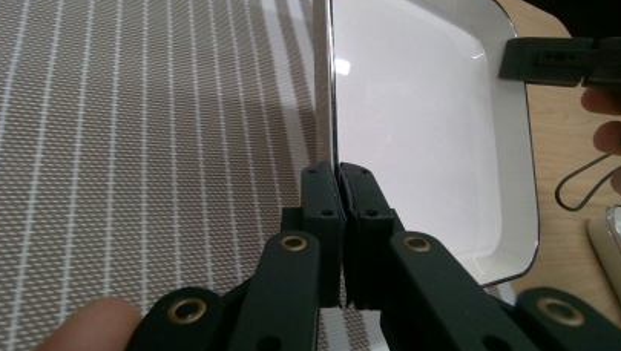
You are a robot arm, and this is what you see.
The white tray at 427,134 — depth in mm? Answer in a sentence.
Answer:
The distance from the camera to the white tray at 427,134 is 181 mm.
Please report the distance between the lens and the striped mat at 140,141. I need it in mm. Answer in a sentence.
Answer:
The camera sees the striped mat at 140,141 at a depth of 151 mm.
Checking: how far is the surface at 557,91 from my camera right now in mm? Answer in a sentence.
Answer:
Seen from the camera, the surface at 557,91 lies at a depth of 448 mm.
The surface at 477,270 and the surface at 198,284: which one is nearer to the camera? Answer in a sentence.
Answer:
Looking at the surface at 477,270 and the surface at 198,284, the camera sits closer to the surface at 198,284.
